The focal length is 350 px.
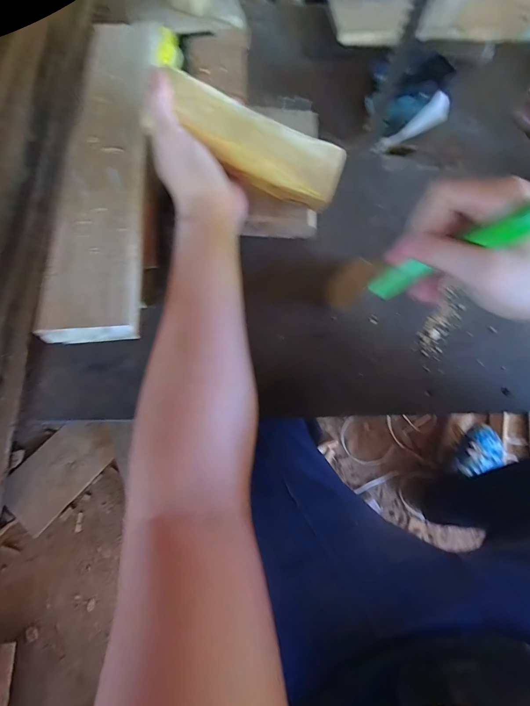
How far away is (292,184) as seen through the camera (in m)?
0.320

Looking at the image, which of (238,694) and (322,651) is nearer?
(238,694)

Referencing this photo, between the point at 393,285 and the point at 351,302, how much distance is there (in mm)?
58

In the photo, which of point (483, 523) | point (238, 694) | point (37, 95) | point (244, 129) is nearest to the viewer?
point (238, 694)

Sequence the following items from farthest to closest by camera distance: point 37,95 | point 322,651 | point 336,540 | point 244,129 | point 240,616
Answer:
1. point 37,95
2. point 336,540
3. point 322,651
4. point 244,129
5. point 240,616

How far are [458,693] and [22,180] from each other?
1.423 m

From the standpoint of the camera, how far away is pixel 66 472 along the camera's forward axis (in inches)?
37.00

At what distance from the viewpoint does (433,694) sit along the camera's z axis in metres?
0.291

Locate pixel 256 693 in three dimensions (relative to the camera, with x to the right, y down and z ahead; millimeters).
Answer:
(-4, 162, 165)

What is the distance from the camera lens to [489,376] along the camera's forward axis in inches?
12.79

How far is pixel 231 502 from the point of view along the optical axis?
231mm

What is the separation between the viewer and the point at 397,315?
1.107 ft

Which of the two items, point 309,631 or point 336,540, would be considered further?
point 336,540

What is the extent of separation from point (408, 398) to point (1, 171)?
4.180ft

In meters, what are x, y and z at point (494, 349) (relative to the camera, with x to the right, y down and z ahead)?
(0.220, -0.004, 0.333)

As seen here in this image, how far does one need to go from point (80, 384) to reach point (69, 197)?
0.160 meters

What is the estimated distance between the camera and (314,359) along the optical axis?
336mm

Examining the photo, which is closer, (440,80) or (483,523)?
(440,80)

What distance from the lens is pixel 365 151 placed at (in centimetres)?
42.5

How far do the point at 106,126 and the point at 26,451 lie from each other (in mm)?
914

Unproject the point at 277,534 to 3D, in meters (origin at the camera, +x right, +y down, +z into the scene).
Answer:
(0.015, 0.212, 0.404)

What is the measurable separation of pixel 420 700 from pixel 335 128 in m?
0.595

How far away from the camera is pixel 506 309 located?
0.774 ft
